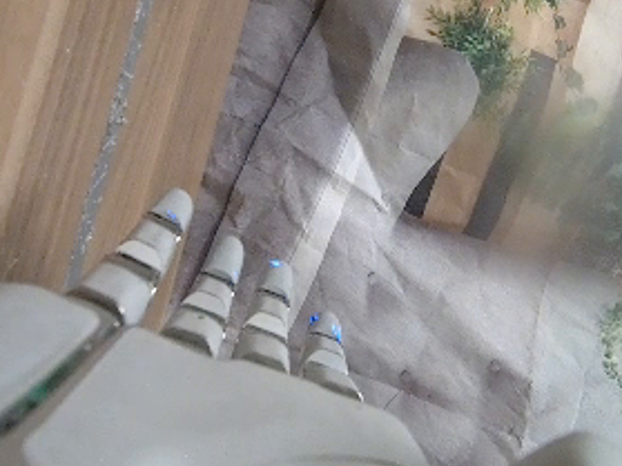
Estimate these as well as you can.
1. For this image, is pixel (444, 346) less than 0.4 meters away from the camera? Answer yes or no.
no
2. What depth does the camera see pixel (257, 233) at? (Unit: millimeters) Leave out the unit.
528
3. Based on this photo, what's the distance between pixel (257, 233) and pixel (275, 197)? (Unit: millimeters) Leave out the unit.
40
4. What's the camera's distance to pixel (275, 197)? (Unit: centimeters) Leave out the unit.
53.4
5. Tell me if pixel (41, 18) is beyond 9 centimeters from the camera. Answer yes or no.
yes
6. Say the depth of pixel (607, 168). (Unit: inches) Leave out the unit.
20.7
